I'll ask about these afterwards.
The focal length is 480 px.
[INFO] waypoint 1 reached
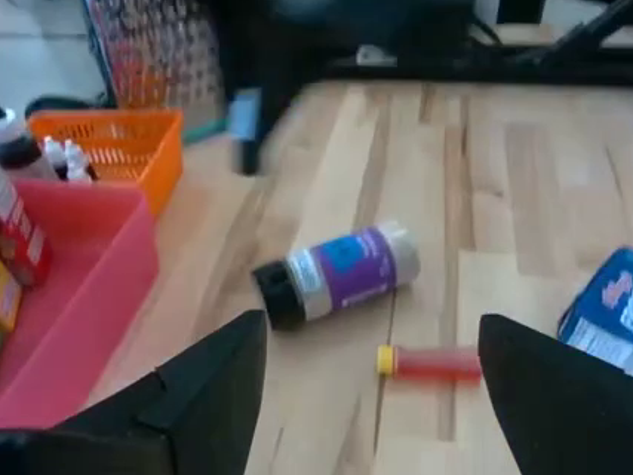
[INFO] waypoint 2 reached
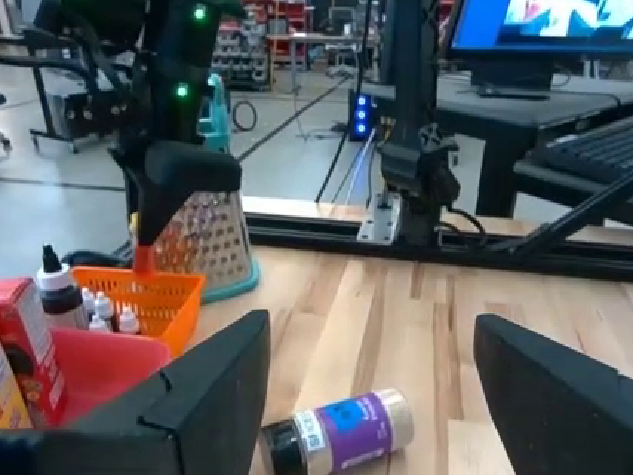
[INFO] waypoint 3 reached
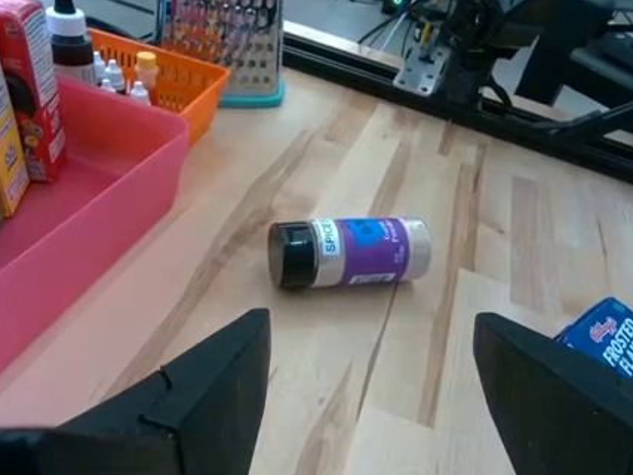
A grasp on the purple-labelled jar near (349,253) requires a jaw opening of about 4.6 centimeters.
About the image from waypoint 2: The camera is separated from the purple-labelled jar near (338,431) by 34.2 centimeters.
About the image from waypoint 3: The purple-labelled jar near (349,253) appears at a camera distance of 32.1 centimeters.
